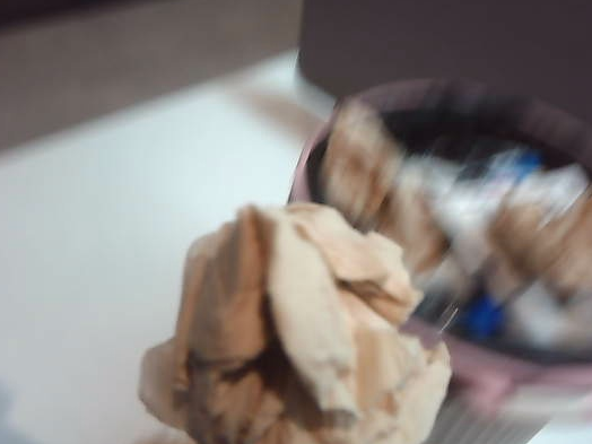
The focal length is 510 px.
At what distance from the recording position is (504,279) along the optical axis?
293 mm

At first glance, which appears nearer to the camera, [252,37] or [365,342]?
[365,342]

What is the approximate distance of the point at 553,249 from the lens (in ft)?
0.91

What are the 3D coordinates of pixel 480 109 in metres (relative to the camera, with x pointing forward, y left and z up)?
(0.400, -0.146, 0.089)

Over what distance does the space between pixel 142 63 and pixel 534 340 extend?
8.421 feet

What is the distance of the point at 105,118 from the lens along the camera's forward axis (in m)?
2.16

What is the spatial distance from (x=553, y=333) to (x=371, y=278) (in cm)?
22.9

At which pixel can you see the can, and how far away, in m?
(496, 290), 0.292 m

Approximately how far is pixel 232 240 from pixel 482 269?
24.3 cm

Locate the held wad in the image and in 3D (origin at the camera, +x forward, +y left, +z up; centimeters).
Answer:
[305, 370], at (8.0, -0.2, -2.3)

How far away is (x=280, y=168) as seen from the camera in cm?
77.6

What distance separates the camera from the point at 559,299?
0.943 ft

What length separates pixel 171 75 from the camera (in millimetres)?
2497

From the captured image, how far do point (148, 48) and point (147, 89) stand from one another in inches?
16.88

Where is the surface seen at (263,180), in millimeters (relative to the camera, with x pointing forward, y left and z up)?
(753, 47, 61)

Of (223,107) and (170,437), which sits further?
(223,107)

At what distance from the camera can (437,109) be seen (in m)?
0.40

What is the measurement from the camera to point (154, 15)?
9.763 ft
